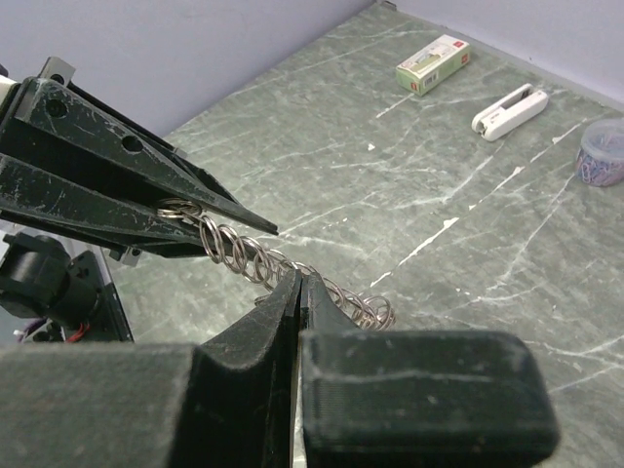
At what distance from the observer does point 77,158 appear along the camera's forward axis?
0.583 ft

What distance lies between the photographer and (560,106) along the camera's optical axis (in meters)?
0.54

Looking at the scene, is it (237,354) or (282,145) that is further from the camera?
(282,145)

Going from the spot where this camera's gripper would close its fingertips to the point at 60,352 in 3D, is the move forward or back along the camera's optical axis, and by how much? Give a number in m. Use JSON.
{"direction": "back", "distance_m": 0.116}

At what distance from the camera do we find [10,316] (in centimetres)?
58.7

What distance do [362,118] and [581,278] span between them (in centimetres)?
38.5

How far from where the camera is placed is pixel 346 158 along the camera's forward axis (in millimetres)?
589

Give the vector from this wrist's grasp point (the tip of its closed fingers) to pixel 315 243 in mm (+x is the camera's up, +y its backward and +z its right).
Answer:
(1, -369, -2)

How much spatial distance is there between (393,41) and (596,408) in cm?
65.2

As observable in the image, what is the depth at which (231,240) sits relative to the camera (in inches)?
6.76

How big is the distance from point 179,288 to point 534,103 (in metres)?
0.55

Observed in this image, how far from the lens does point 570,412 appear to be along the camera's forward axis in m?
0.35

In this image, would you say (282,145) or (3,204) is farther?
(282,145)

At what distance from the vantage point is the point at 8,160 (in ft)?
0.51

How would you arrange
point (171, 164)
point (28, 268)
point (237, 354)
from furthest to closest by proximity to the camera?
point (28, 268), point (171, 164), point (237, 354)

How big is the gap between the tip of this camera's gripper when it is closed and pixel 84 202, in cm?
11.1

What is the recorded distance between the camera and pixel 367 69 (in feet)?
2.28

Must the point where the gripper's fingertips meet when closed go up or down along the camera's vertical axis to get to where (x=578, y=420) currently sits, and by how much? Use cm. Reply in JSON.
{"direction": "down", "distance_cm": 15.6}

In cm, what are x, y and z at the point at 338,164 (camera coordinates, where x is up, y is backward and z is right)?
(10.2, -58.6, 3.0)

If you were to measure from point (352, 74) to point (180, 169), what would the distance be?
0.58 metres

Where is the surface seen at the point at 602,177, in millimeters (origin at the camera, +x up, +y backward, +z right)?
(63, -451, 336)

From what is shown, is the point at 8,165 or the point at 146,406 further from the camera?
the point at 8,165

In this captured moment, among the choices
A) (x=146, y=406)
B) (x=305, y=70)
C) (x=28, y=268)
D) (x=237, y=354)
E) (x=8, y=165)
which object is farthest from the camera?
(x=305, y=70)

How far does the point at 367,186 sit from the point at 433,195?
93mm

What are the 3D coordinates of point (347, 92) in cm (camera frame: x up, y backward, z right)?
(24.5, -67.3, 5.0)

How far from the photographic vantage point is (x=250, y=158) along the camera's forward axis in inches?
25.34

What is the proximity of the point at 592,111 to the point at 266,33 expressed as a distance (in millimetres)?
578
